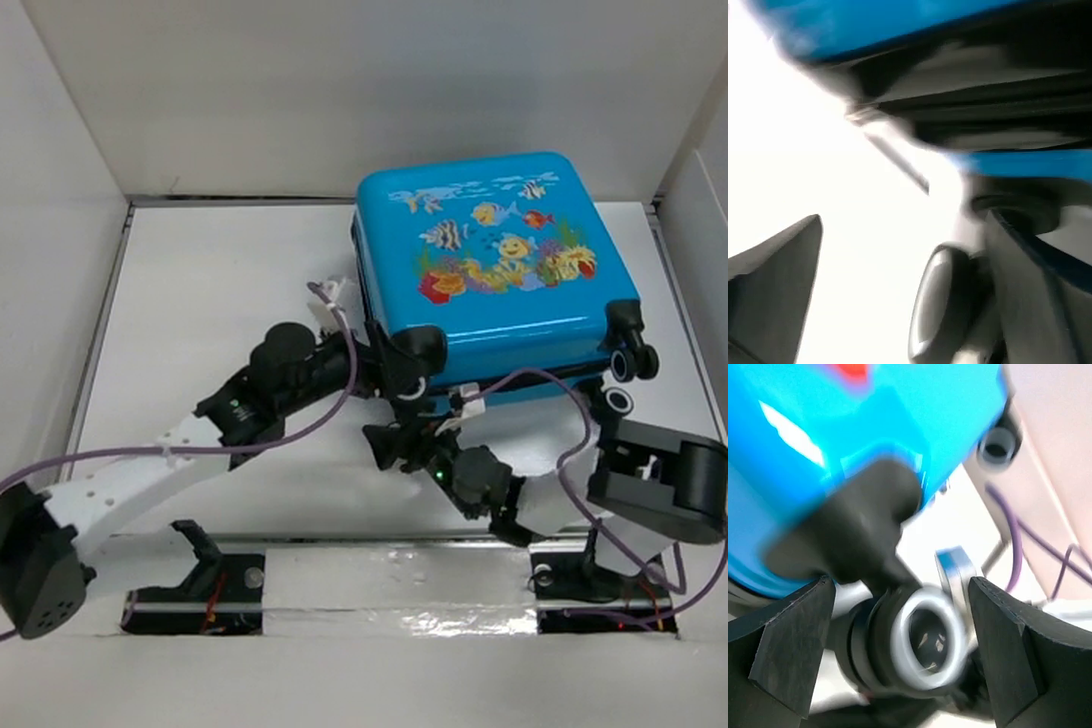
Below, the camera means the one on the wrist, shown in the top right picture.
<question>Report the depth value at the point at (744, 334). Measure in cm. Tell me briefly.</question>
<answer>Looking through the camera, the point at (744, 334) is about 8.8 cm away.</answer>
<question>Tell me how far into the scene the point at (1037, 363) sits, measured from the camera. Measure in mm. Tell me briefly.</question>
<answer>From the lens, the point at (1037, 363) is about 95 mm away.</answer>
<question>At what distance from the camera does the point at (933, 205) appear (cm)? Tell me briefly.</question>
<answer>The camera is separated from the point at (933, 205) by 25.5 cm.</answer>
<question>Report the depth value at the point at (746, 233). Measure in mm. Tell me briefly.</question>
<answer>The point at (746, 233) sits 399 mm from the camera.</answer>
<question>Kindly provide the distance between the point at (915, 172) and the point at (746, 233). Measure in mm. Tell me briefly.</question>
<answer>The point at (915, 172) and the point at (746, 233) are 221 mm apart.</answer>
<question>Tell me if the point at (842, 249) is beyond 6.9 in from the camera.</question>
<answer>yes</answer>
